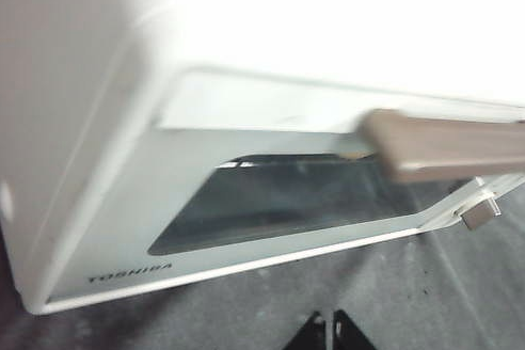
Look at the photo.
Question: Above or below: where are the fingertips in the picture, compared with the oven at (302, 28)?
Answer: Below.

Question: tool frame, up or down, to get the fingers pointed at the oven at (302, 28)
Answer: Up.

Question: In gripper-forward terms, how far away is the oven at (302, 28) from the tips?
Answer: 3.7 cm.

